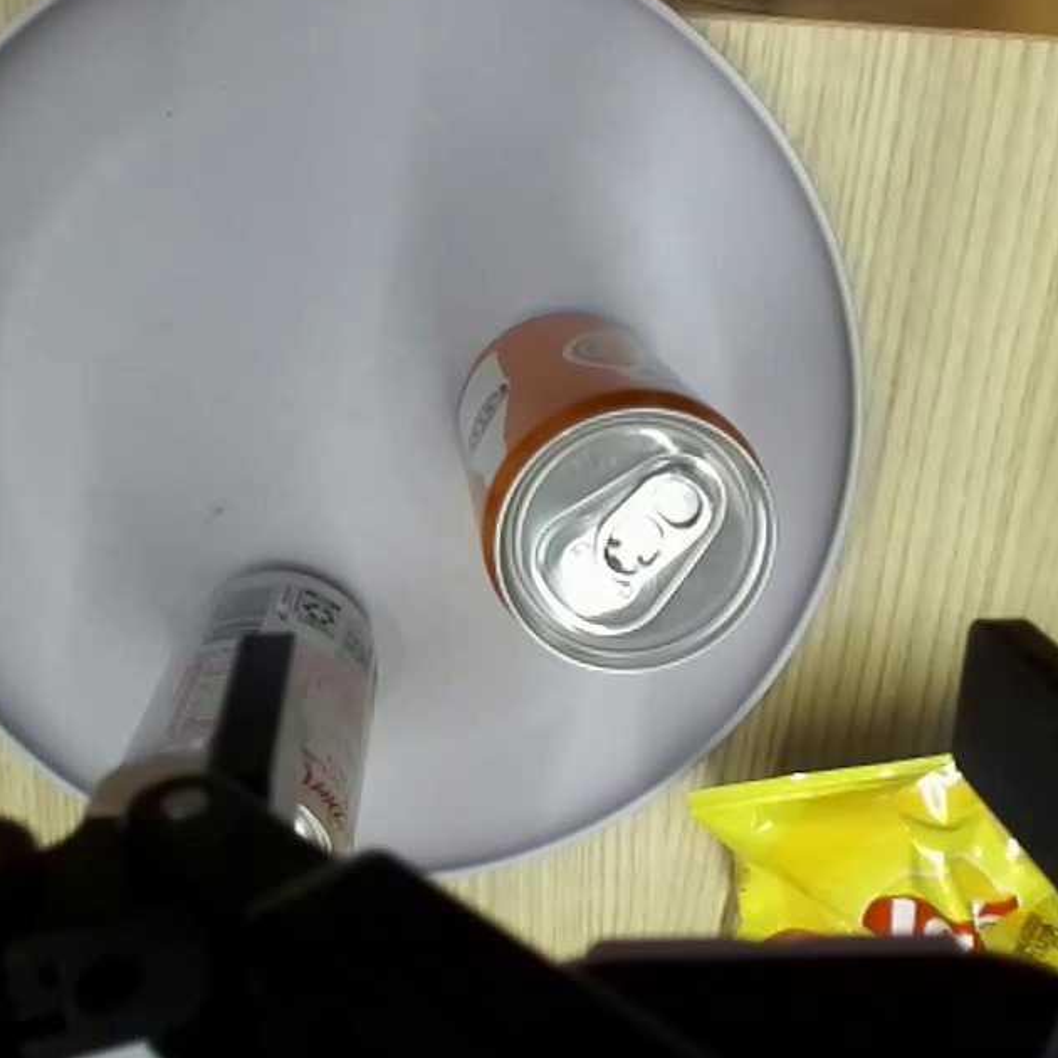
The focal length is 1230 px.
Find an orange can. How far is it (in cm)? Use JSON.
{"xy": [615, 469], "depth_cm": 23.3}
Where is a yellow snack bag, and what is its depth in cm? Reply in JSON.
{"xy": [877, 850], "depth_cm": 32.6}
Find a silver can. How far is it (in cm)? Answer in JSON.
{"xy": [279, 598], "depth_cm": 32.5}
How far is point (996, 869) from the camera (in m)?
0.327
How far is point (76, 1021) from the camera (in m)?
0.115
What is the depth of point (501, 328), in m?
0.321
